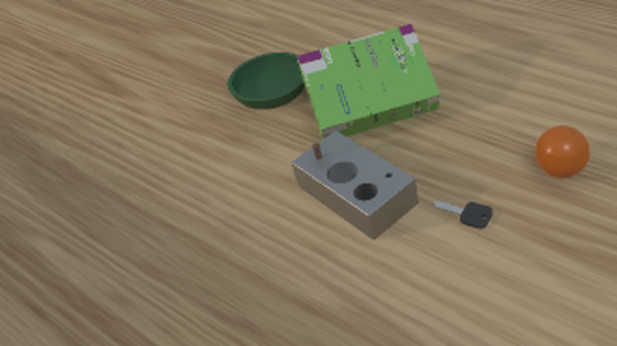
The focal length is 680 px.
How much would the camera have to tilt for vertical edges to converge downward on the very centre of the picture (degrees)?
About 48 deg
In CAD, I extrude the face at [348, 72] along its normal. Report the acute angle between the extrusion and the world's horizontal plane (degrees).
About 64 deg
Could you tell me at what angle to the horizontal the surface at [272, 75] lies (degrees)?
About 2 deg
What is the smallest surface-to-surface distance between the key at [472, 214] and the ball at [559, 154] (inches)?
About 2 inches
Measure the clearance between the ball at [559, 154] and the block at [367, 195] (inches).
About 4 inches
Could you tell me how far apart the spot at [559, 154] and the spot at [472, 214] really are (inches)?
About 3 inches
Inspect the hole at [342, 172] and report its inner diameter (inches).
About 1 inch
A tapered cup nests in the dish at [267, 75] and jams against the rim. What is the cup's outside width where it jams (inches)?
About 3 inches
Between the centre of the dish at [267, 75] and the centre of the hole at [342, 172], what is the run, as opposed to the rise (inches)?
About 7 inches
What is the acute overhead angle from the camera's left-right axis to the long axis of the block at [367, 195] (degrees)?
About 50 deg
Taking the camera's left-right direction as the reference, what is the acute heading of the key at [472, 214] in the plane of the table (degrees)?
About 32 deg
